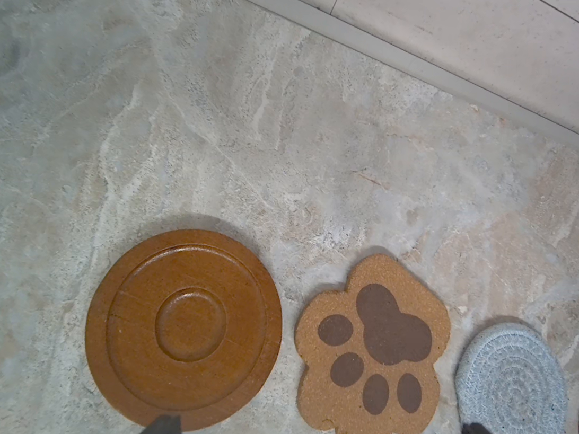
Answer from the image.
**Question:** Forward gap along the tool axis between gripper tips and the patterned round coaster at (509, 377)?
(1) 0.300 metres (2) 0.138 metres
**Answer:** 2

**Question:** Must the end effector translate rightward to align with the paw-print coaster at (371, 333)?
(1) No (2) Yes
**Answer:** 2

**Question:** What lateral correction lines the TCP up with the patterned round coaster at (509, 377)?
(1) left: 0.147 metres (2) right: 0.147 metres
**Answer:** 2

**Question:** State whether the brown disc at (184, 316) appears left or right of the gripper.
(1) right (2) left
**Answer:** 2

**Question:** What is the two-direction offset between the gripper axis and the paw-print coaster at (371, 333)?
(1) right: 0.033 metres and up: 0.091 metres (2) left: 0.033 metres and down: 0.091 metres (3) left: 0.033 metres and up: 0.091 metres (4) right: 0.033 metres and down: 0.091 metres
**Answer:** 4

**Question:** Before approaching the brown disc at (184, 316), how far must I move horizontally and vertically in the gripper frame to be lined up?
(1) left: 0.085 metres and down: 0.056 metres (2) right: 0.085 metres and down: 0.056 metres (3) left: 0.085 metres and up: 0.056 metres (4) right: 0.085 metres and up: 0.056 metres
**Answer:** 1

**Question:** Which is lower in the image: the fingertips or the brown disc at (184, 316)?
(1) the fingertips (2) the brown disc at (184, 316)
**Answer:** 1

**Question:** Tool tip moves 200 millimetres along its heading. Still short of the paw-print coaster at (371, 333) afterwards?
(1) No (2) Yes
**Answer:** 1

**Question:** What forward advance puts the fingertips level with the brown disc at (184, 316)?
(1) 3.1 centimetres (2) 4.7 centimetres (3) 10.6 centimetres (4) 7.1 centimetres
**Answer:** 3

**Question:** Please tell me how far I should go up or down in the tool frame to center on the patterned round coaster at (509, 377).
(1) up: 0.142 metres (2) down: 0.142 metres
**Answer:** 2

